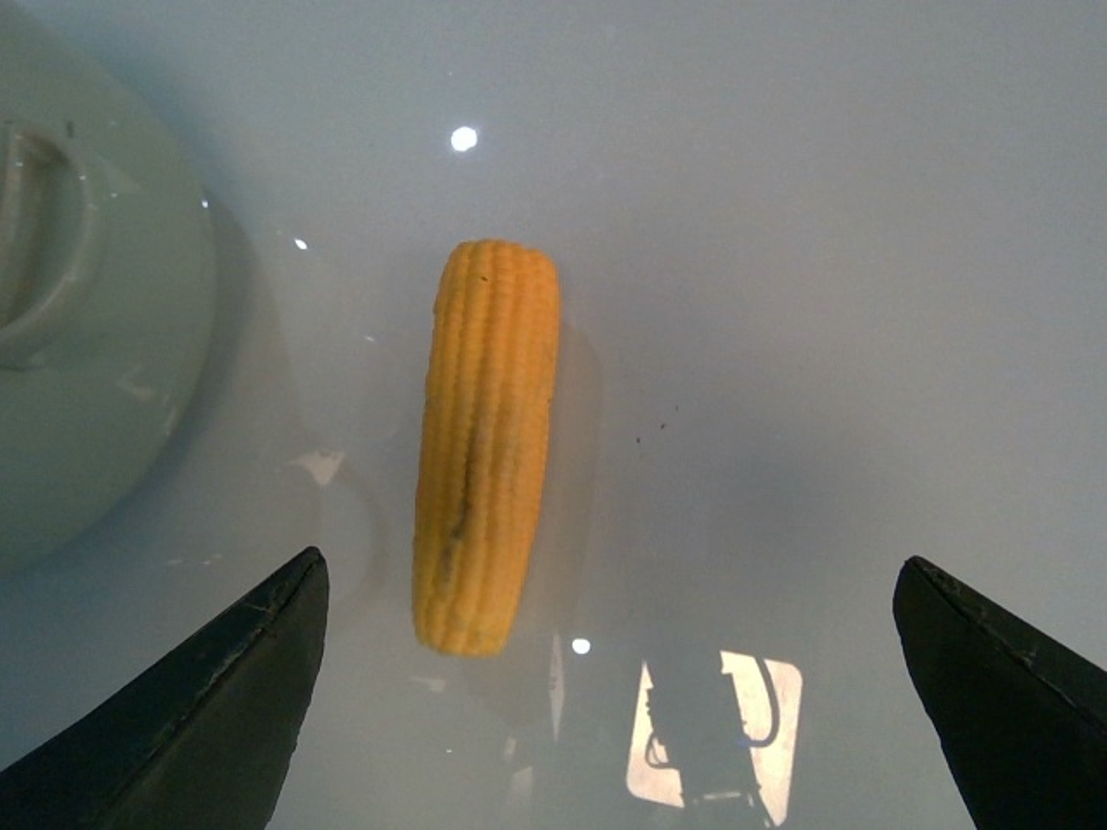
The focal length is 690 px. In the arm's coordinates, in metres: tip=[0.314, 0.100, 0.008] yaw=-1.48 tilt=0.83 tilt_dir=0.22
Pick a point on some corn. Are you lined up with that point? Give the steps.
Corn: at (485, 448)
Spot straight below the gripper: (630, 614)
Gap right in the image ≈ -0.049 m
Gap up in the image ≈ 0.055 m
Image right, in the arm's axes = (cos(yaw), sin(yaw)) = (cos(-1.48), sin(-1.48)) = (0.091, -0.996)
Image up, in the arm's axes = (-sin(yaw), cos(yaw)) = (0.996, 0.091)
Move = gap right * image right + gap up * image up = -0.049 * (0.091, -0.996) + 0.055 * (0.996, 0.091) = (0.050, 0.054) m
New position = tip + move = (0.314, 0.100) + (0.050, 0.054) = (0.364, 0.154) m
Distance to move = sqrt(0.050^2 + 0.054^2) = 0.074 m
Lined up (within 0.02 m)? 0.074 >= 0.02, so no
